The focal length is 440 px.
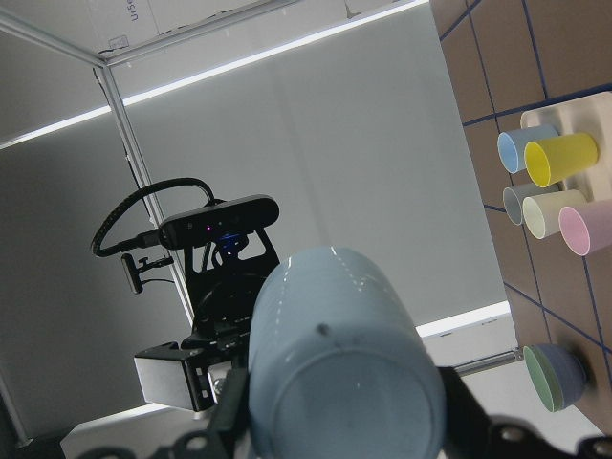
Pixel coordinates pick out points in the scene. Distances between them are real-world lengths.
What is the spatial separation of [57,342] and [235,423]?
2.988 m

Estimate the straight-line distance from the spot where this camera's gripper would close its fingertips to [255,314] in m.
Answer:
0.044

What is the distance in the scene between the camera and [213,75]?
2.374 meters

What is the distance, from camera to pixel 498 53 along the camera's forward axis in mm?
896

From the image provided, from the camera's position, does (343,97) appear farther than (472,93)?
Yes

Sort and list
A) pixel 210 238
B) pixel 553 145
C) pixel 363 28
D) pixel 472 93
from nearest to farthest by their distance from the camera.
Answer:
pixel 210 238, pixel 553 145, pixel 472 93, pixel 363 28

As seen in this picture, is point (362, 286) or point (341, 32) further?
point (341, 32)

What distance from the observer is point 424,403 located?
0.123m

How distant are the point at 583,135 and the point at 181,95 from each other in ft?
6.985

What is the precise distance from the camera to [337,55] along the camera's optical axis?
2.321 meters

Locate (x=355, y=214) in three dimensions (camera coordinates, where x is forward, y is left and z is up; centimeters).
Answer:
(246.2, -26.1, 8.3)

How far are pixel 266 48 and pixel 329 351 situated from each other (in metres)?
2.434

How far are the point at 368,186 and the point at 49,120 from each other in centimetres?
178.7

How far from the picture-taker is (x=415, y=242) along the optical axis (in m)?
2.469

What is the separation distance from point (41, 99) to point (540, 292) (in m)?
2.566

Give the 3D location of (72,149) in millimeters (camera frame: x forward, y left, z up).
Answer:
(2448, 1300, 441)

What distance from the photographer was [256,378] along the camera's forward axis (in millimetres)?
127

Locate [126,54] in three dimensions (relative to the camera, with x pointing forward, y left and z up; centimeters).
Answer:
(125.7, 51.3, 49.7)

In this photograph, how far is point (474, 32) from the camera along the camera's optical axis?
3.209 feet

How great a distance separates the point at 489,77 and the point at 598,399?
2.388 feet

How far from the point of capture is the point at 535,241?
1008 mm

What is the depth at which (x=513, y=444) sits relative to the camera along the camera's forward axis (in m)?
0.104

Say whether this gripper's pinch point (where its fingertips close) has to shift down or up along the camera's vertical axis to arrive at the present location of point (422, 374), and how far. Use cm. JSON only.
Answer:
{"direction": "up", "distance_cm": 1.8}

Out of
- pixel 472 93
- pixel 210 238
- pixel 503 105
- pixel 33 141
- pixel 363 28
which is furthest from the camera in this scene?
pixel 33 141

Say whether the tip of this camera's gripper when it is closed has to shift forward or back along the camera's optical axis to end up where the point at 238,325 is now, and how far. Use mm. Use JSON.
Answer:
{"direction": "forward", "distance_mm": 110}

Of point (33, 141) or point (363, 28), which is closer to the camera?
point (363, 28)

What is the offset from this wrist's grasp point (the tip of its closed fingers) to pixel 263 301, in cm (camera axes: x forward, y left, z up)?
(1.3, 2.9, 3.0)
